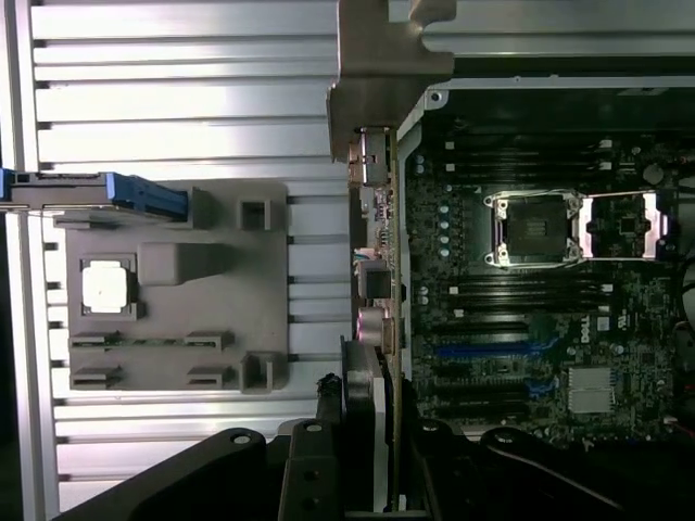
Give the depth of the motherboard at 522,326 relative to the camera. (in inches) Reply in plain English.
Estimated at 16.3 inches.
For this image, determine the depth of pixel 156,263. (in inches) Reply in plain English.
Approximately 11.1 inches.
Please determine how far apart the motherboard at 522,326 and pixel 276,321 are. (in inches) Reply in plain English.
roughly 9.5 inches
How far away does pixel 557,232 sit from the point where this was shot (inches)? Reply in plain English.
Pixel 557,232 sits about 16.1 inches away.
Is the gap between the camera and pixel 618,297 smaller than 11 inches? Return a boolean.
False
